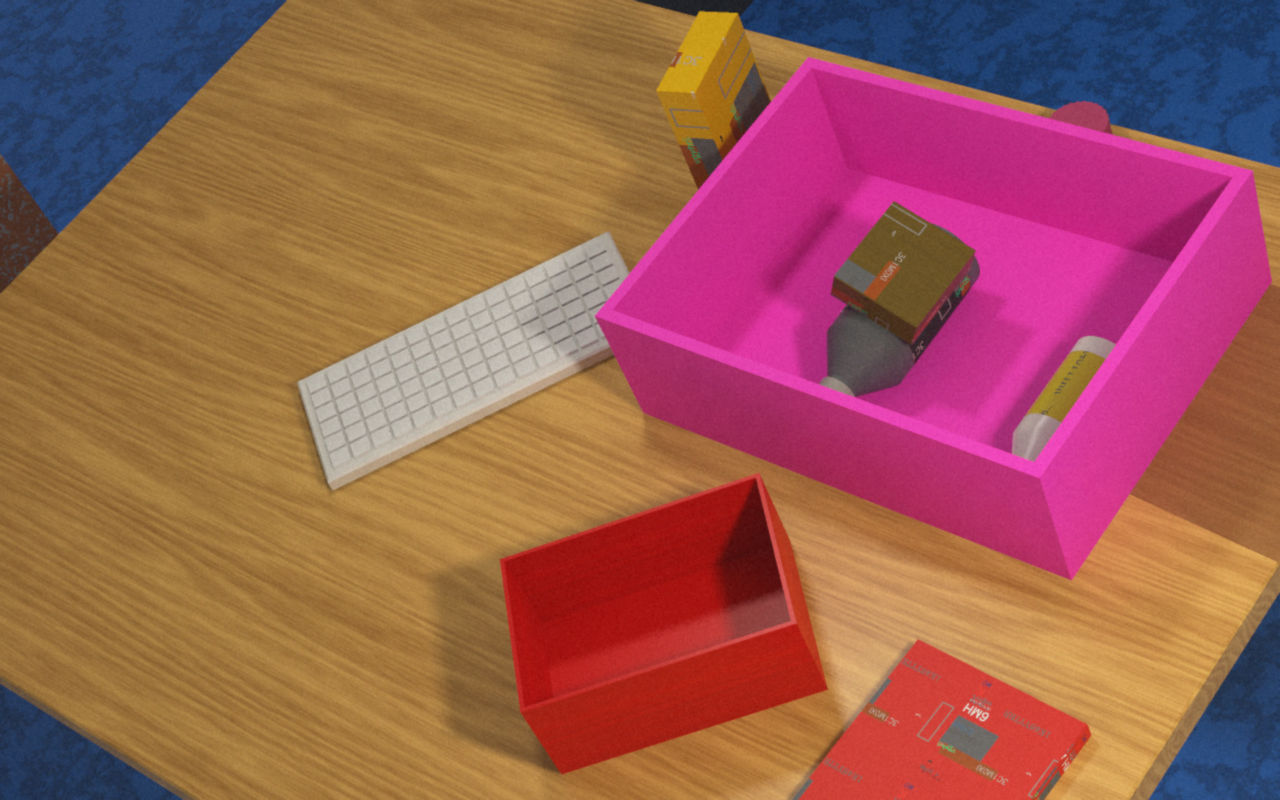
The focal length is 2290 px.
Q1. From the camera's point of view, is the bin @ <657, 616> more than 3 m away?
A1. No

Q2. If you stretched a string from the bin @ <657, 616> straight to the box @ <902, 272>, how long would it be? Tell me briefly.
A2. Estimated: 0.32 m.

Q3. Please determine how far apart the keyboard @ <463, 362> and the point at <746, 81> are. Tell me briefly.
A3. I get 0.33 m.

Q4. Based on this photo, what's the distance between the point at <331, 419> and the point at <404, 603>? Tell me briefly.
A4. Roughly 0.21 m in a straight line.

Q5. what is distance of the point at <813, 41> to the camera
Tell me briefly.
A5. The camera is 3.28 m from the point at <813, 41>.

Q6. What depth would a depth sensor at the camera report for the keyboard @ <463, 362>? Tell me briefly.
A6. Maybe 1.93 m.

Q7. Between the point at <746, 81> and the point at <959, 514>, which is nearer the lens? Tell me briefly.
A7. The point at <959, 514> is in front.

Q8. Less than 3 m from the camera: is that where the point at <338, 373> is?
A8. Yes

